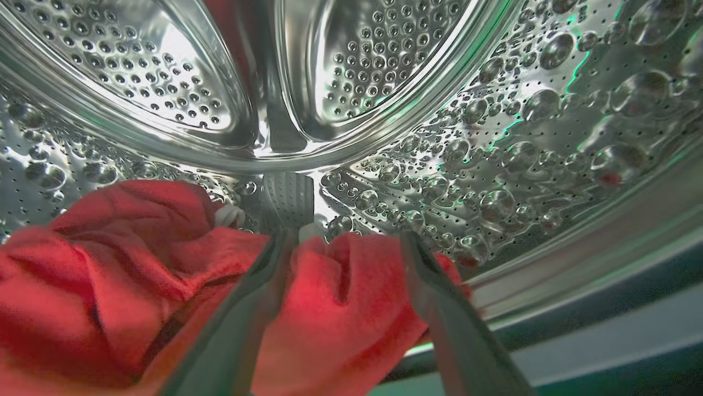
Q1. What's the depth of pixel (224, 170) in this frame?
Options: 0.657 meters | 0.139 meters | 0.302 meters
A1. 0.302 meters

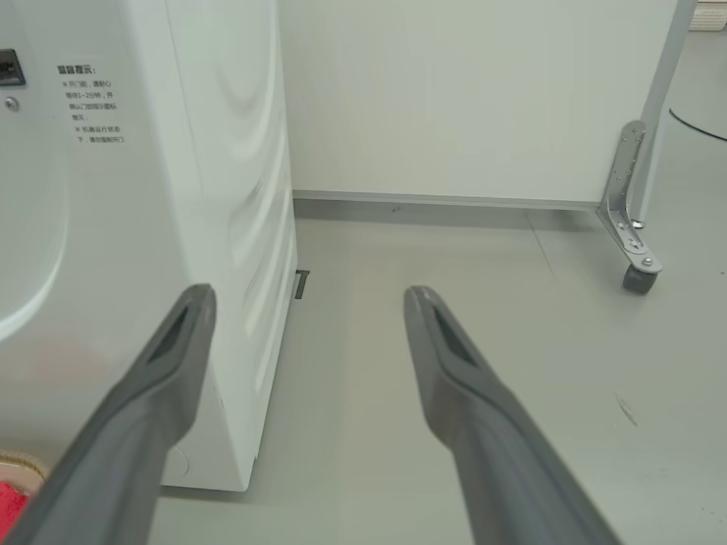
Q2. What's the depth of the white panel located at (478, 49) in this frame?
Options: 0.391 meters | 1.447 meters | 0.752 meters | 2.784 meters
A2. 0.752 meters

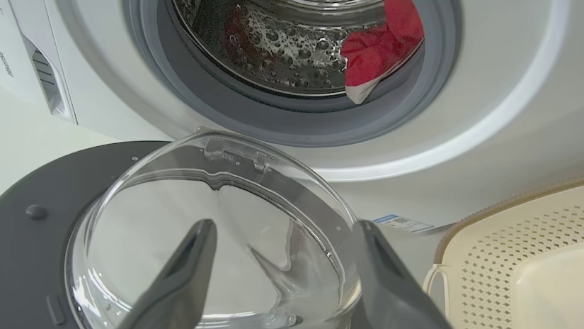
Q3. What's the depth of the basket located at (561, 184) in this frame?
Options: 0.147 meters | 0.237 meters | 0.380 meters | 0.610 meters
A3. 0.380 meters

